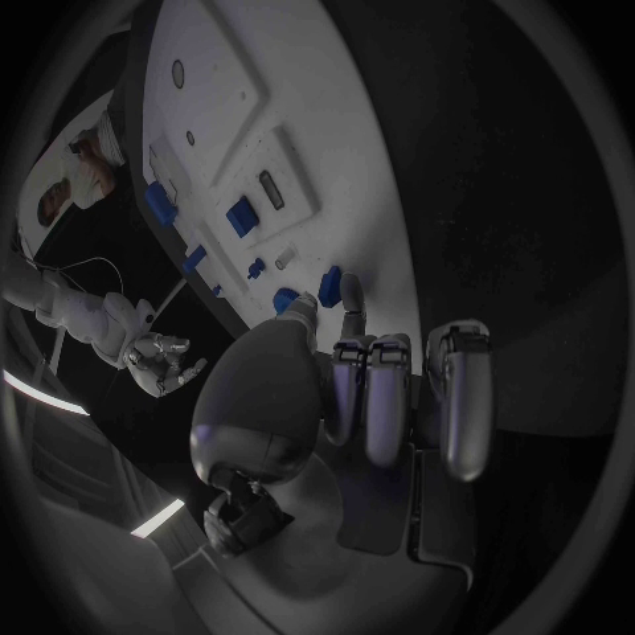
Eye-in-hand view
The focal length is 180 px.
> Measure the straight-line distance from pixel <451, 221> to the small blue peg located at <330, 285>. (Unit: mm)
92
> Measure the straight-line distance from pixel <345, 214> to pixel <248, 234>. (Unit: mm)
105
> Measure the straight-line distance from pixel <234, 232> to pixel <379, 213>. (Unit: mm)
155
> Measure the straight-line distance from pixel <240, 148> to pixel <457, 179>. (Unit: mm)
150
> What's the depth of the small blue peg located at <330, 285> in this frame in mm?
138
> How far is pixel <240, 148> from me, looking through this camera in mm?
109
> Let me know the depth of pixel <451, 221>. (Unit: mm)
81
